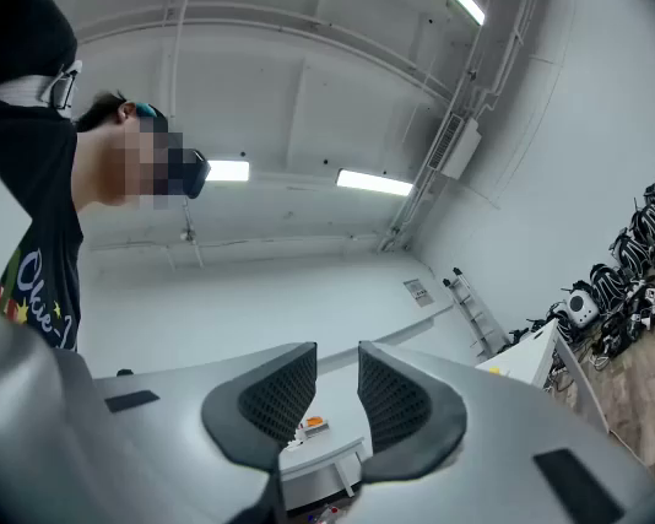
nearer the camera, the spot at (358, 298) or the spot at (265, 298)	spot at (265, 298)
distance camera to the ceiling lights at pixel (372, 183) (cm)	227
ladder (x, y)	(475, 306)
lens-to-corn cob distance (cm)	not found
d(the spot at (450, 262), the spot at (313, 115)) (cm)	357
